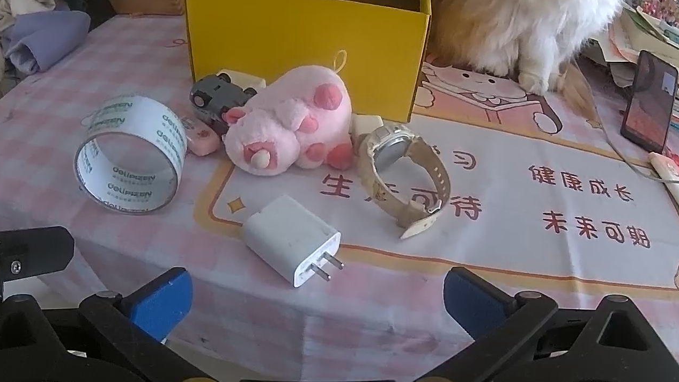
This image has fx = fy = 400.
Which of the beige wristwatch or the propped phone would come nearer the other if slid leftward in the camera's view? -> the propped phone
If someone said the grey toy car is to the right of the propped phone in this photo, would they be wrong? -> yes
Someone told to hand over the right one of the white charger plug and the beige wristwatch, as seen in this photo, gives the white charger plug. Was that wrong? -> yes
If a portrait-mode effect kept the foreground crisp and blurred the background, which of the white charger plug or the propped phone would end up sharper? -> the white charger plug
